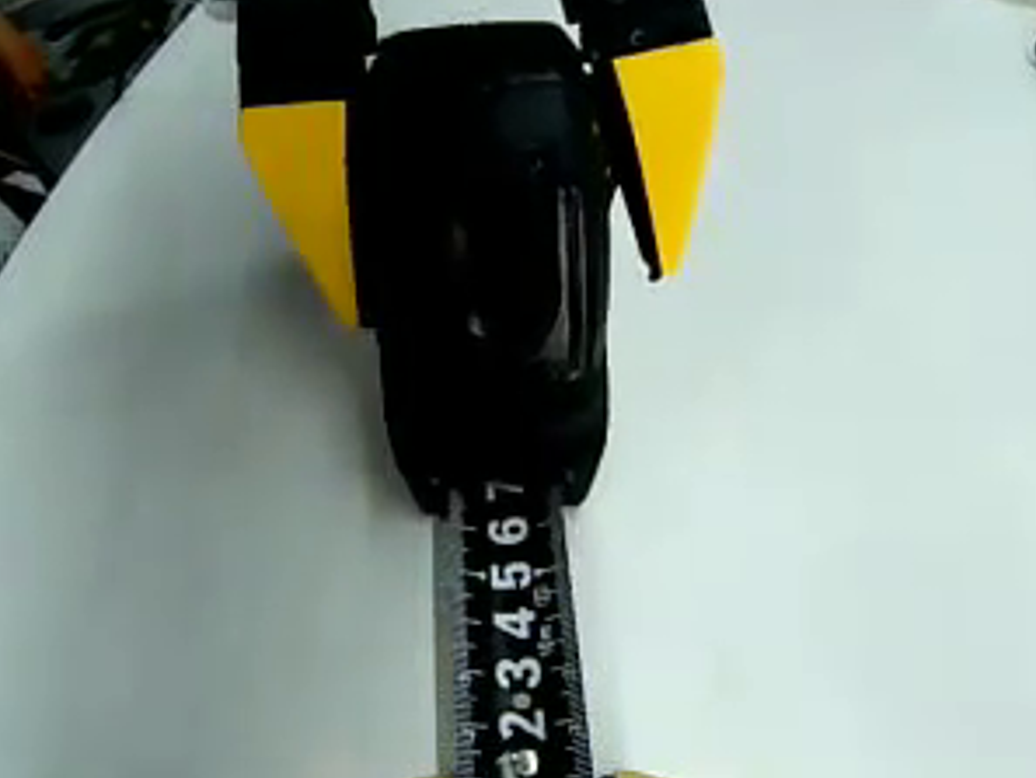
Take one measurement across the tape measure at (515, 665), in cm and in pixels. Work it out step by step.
True size: about 2.3 cm
Opposite edges: (453, 674), (577, 658)
Apparent size = sqrt((577 - 453)^2 + (674 - 658)^2) = 125 px
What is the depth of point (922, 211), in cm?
23.7
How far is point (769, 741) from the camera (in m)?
0.13
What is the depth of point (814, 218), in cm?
23.5
